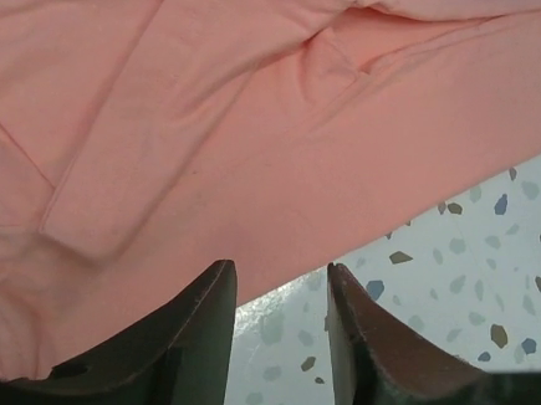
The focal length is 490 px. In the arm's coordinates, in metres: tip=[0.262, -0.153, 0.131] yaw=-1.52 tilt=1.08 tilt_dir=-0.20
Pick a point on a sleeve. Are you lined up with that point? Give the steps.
Sleeve: at (151, 112)
Where the gripper would land if it went straight down: (192, 275)
Error right in the image ≈ -0.027 m
Error up in the image ≈ 0.086 m
Image right, in the arm's axes = (cos(yaw), sin(yaw)) = (cos(-1.52), sin(-1.52)) = (0.051, -0.999)
Image up, in the arm's axes = (-sin(yaw), cos(yaw)) = (0.999, 0.051)
Move = error right × image right + error up × image up = -0.027 × (0.051, -0.999) + 0.086 × (0.999, 0.051) = (0.085, 0.031) m
Target = tip + move = (0.262, -0.153) + (0.085, 0.031) = (0.347, -0.122) m
Length of the move = √(0.085² + 0.031²) = 0.090 m
Lined up (within 0.02 m)? 0.090 ≥ 0.02, so no
